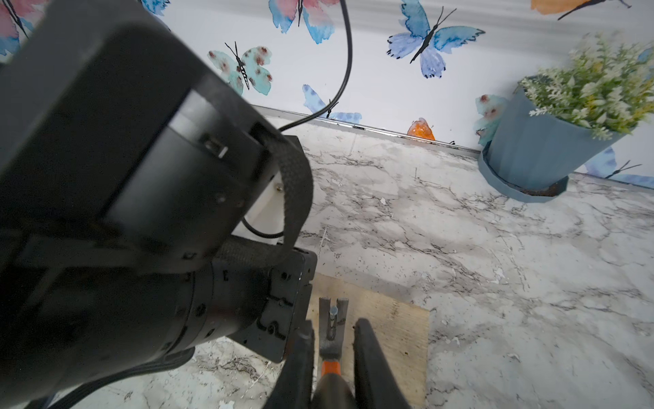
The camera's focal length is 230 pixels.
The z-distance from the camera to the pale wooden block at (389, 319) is 0.237 metres.
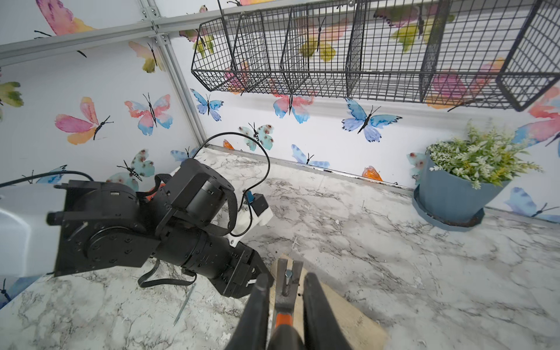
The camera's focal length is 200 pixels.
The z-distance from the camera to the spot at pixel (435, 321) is 0.314 metres.
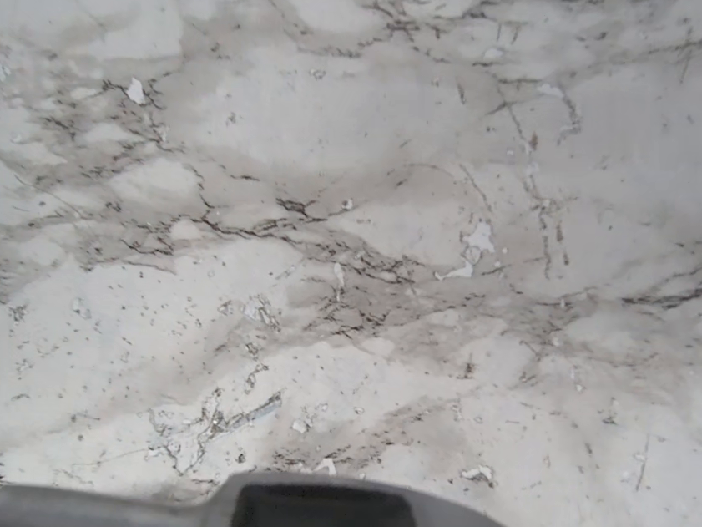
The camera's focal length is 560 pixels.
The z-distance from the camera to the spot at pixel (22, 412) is 0.244 metres.
